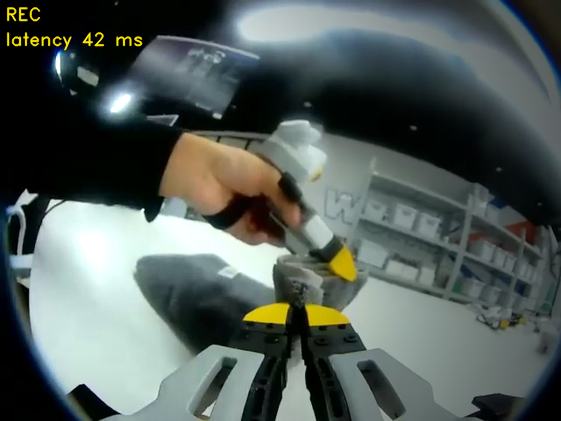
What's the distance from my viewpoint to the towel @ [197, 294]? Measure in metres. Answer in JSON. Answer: {"value_m": 0.20}
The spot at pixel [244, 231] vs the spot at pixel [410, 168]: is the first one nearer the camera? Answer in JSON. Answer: {"value": true}
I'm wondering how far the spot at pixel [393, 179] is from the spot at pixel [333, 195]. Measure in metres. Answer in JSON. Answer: {"value_m": 0.99}
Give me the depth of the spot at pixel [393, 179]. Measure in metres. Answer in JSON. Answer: {"value_m": 1.98}
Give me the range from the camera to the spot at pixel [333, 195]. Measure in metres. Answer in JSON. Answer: {"value_m": 2.76}
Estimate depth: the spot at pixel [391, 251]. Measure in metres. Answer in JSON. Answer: {"value_m": 2.42}
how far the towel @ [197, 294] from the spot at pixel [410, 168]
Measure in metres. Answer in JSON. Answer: {"value_m": 3.16}
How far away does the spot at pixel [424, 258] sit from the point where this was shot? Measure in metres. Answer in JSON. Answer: {"value_m": 2.23}
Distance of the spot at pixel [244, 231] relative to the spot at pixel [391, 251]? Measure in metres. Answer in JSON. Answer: {"value_m": 2.71}
